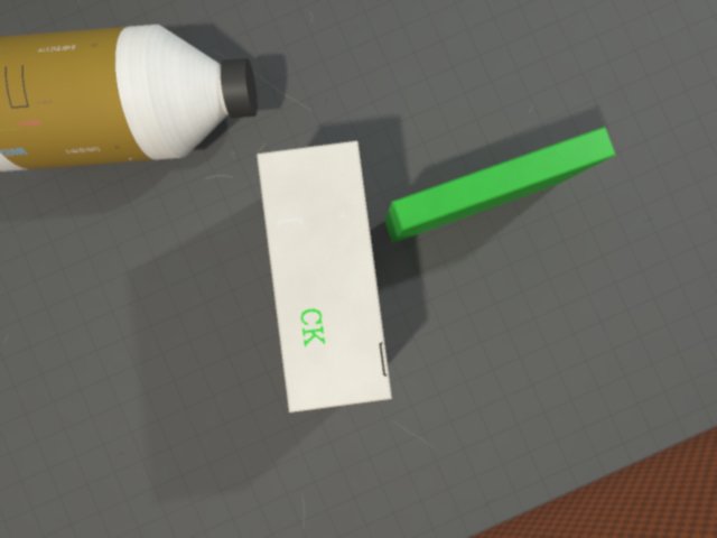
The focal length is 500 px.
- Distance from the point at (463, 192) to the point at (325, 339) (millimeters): 94
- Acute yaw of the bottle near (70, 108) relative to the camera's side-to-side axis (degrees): 4
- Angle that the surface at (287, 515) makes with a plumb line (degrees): 90
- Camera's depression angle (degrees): 88
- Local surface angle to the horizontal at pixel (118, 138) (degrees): 57
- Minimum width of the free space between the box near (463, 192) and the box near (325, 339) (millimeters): 13
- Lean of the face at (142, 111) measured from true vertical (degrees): 55
